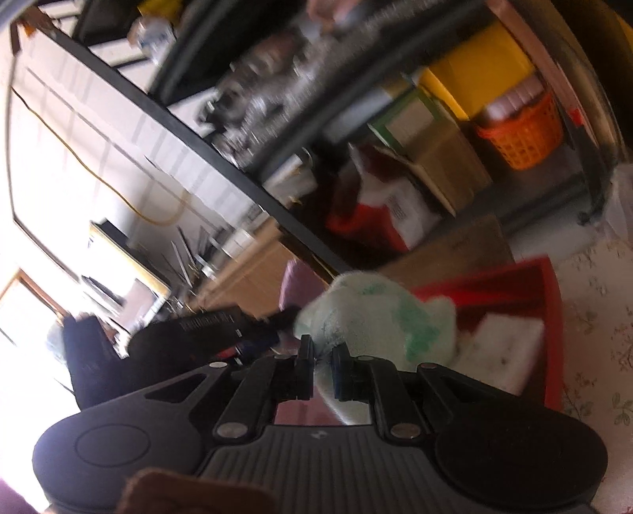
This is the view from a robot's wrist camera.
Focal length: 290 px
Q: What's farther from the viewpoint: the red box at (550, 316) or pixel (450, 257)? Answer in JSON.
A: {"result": "pixel (450, 257)"}
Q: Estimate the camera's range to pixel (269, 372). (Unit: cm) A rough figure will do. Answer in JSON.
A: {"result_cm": 8}
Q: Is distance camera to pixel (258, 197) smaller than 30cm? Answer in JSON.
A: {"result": false}
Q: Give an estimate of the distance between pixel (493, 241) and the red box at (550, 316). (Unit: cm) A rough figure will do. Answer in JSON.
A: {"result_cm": 21}
